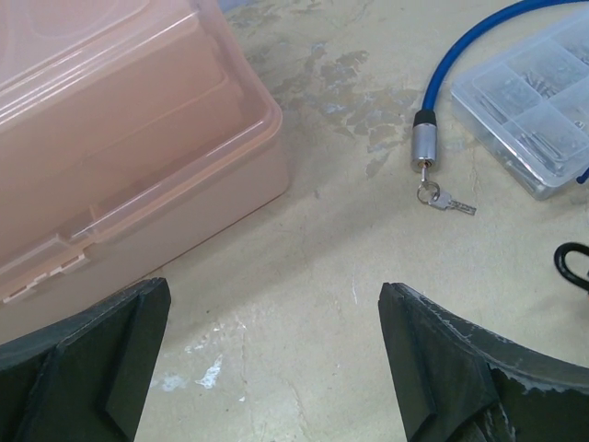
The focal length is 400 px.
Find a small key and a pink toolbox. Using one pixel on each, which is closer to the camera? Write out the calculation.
Small key: pixel (441, 202), depth: about 35.8 cm
Pink toolbox: pixel (91, 117), depth: about 23.1 cm
Compare the depths: 23.1 < 35.8
Closer: pink toolbox
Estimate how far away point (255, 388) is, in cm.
32.6
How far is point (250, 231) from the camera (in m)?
0.390
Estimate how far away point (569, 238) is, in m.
0.324
